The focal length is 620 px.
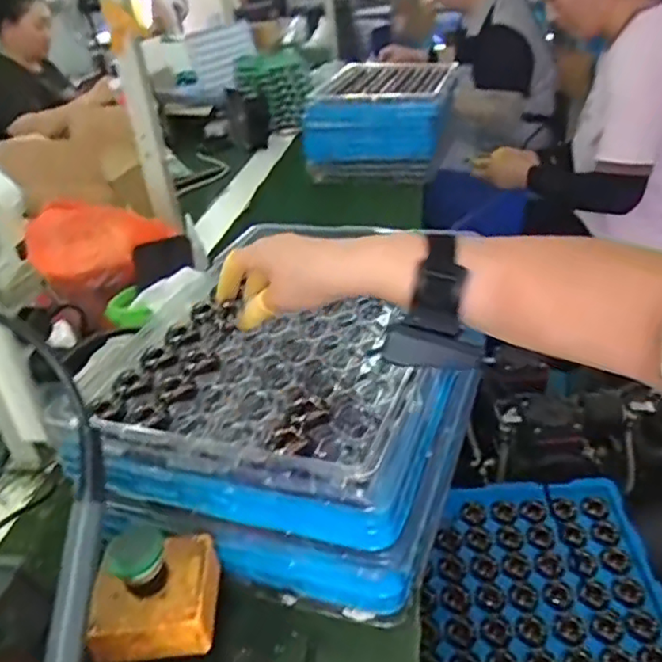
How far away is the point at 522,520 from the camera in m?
0.792

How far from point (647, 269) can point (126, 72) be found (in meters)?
0.729

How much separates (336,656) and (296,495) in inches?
4.92

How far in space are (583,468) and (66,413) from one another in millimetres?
733

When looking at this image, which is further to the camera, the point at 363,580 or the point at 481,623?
the point at 481,623

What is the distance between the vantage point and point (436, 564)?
0.757 meters

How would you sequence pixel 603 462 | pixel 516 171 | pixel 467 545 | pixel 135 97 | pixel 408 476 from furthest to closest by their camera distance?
1. pixel 516 171
2. pixel 603 462
3. pixel 135 97
4. pixel 467 545
5. pixel 408 476

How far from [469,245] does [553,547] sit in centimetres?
49.4

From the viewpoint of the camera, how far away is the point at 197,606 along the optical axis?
1.343 feet

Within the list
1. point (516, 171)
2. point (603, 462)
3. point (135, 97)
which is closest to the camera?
point (135, 97)

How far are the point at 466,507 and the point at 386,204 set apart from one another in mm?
705

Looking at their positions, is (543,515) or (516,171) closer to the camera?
(543,515)

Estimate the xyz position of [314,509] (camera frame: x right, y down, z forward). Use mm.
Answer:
(-10, 115, 405)

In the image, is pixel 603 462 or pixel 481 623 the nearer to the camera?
pixel 481 623

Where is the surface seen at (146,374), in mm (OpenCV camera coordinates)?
(-154, 36, 524)

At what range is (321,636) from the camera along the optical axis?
1.461ft

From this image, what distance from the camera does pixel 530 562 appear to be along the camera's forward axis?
0.744 meters

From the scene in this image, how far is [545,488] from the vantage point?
2.682 feet

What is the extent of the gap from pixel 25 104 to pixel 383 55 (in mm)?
1220

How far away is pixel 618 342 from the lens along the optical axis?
0.398 metres

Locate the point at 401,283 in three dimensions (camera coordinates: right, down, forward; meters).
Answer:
(0.049, -0.034, 0.436)

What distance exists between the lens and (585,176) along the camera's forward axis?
3.909ft

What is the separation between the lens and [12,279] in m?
0.527
